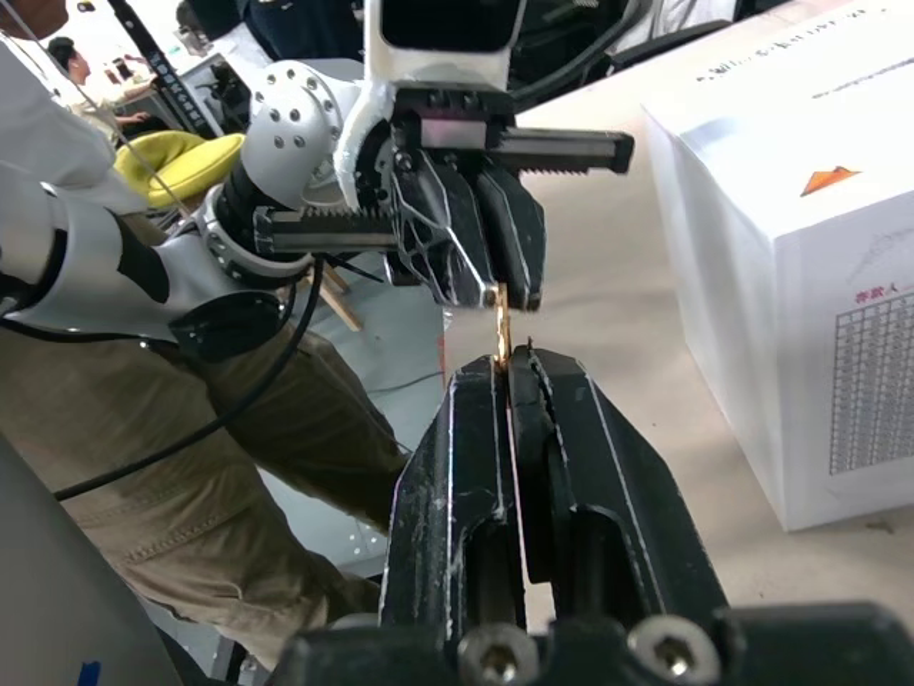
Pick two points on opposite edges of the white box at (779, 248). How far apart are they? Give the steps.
True size ≈ 18.6 cm
Opposite edges: (779, 36), (779, 520)
Apparent size = 520 - 36 = 484 px
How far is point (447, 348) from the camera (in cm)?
39.3
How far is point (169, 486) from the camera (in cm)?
53.0
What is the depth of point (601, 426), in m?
0.072
